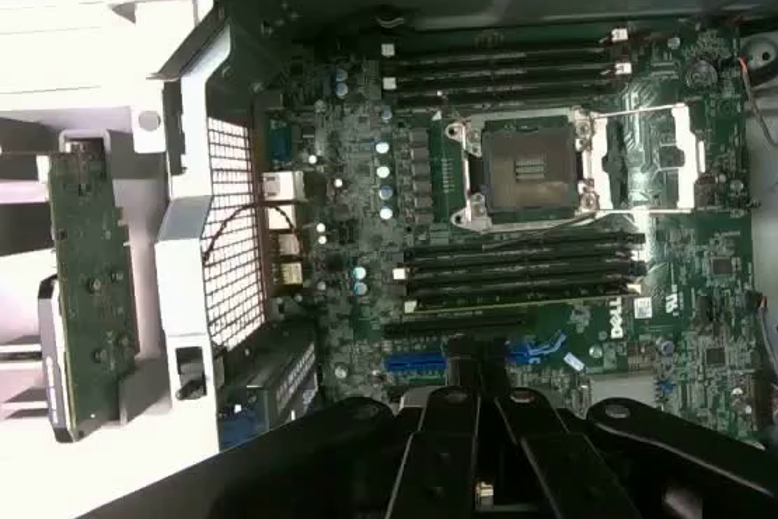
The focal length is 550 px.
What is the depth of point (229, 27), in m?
0.22
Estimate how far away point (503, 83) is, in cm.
35.1
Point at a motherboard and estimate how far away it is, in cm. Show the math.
Pixel: (534, 187)
Endpoints: (273, 247), (750, 227)
Span in the image = sqrt((750 - 273)**2 + (247 - 227)**2) = 477 px
Real span ~ 30.3 cm
Depth = focal length * real span / span in the image = 550 * 30.3 / 477 = 34.9 cm
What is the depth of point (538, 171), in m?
0.35
